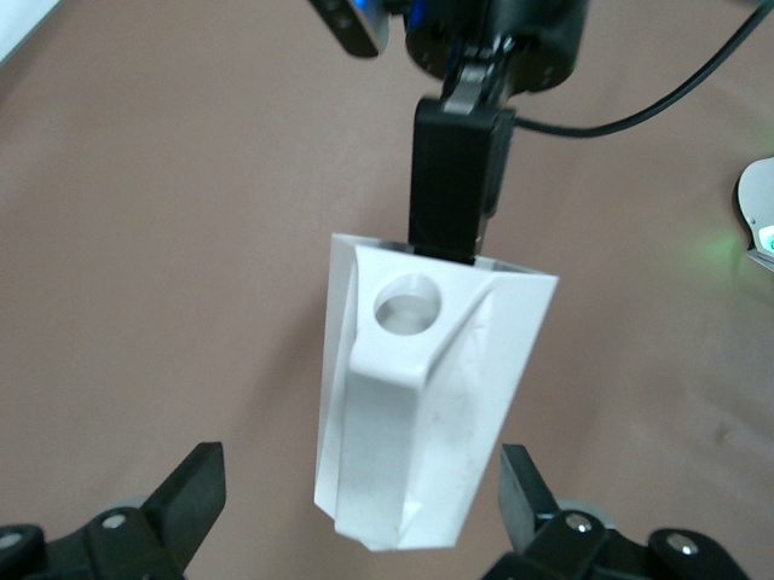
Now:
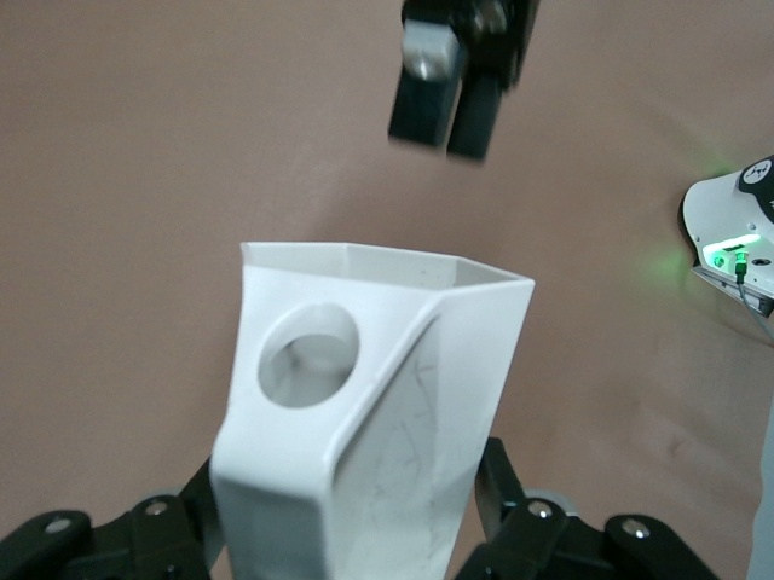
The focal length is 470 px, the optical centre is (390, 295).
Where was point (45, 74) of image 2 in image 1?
[113, 76]
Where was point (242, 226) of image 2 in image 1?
[292, 214]
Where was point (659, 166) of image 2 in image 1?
[713, 145]
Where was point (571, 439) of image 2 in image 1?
[612, 423]
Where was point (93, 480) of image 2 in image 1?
[163, 447]
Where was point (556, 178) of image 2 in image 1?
[602, 161]
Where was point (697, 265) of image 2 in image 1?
[752, 248]
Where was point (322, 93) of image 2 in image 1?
[366, 83]
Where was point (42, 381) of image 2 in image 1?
[117, 357]
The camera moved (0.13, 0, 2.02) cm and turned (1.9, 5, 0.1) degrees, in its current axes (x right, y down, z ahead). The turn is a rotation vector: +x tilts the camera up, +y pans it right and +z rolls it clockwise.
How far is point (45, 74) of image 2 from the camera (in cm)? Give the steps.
In image 1: (113, 76)
Lens distortion: small
Corrected for the turn = (113, 76) rotated by (-1.9, -5, -0.1) degrees = (59, 83)
Parallax in x = 59 - 45 = 14 px
Pixels from centre = 59 - 390 = -331 px
Depth = (focal length * move right - pixels from centre * move ahead) / parallax = (470 * 0.13 - (-331) * 2.02) / 14 = (61.1 - (-668.62)) / 14 = 729.72 / 14 = 52.1 cm
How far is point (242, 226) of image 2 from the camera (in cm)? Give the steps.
In image 1: (292, 214)
Lens distortion: small
Corrected for the turn = (292, 214) rotated by (-1.9, -5, -0.1) degrees = (249, 229)
Parallax in x = 249 - 242 = 7 px, too small to triangulate
Depth by eye ≈ 55.1 cm
